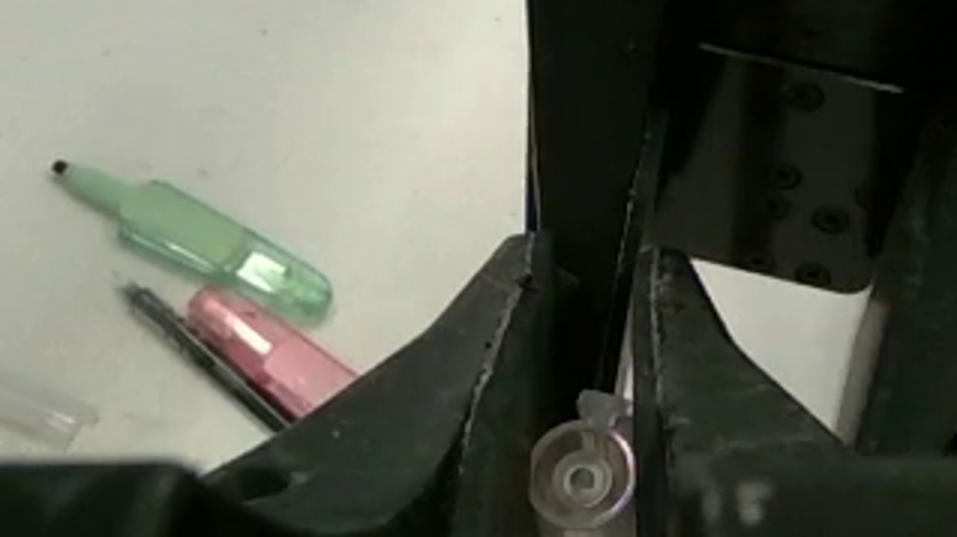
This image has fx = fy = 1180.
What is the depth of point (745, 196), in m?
0.188
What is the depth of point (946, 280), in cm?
14.8
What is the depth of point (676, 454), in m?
0.082
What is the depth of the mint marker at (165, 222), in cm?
44.7
